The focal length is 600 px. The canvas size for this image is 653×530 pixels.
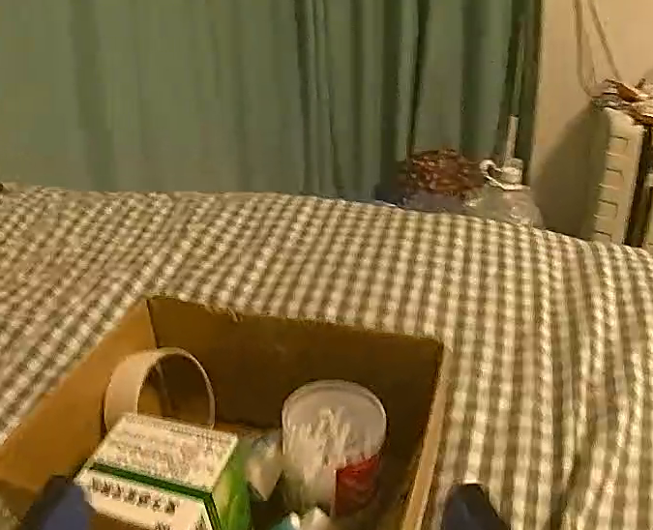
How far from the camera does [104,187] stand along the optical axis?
1.262 meters

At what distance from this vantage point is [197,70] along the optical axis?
1.570 meters

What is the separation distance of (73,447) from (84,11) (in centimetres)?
104.7

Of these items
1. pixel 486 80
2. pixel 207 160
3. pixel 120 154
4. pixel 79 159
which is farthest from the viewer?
pixel 486 80

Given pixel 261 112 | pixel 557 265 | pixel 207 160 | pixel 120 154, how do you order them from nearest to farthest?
pixel 557 265 < pixel 120 154 < pixel 207 160 < pixel 261 112

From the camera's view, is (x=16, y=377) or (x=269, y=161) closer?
(x=16, y=377)

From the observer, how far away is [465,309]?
55.4cm

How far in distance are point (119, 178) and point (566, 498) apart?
1.194 metres

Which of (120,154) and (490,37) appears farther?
(490,37)

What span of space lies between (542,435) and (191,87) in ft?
4.582

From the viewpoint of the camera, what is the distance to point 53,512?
0.323 feet

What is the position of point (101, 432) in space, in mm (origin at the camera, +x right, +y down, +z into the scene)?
(-149, 110, 366)

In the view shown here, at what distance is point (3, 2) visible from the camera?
85.2cm

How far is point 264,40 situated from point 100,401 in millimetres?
1842

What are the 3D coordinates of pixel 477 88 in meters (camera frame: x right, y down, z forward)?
(0.602, -0.703, 2.246)

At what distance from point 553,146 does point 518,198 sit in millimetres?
625

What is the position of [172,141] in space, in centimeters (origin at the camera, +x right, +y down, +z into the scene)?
(-39.5, -32.8, 150.6)

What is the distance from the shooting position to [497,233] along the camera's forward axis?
2.169 feet

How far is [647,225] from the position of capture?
170.4cm

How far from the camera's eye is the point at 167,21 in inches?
54.79

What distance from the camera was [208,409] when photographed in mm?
436

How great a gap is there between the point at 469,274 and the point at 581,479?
0.883 ft

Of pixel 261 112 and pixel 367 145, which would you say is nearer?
pixel 261 112
